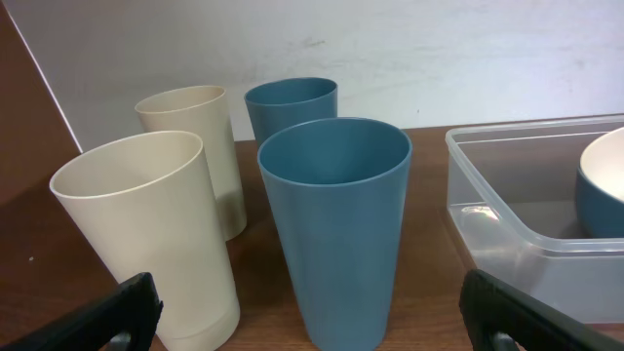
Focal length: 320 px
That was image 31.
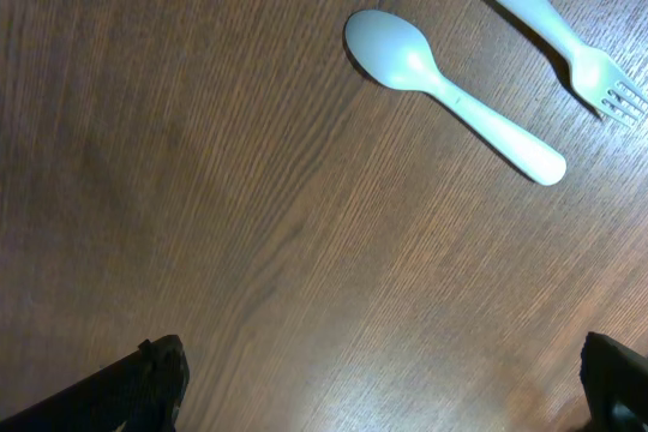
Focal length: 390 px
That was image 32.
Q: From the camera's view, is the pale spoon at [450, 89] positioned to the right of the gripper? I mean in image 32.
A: yep
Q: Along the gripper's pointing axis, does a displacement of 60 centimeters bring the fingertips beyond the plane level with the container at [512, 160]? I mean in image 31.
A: yep
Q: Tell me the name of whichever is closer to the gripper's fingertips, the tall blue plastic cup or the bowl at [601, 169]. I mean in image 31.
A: the tall blue plastic cup
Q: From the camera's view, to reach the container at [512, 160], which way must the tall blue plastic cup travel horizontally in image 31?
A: right
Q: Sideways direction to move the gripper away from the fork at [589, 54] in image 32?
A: left
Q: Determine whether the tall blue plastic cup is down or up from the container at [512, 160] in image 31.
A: up
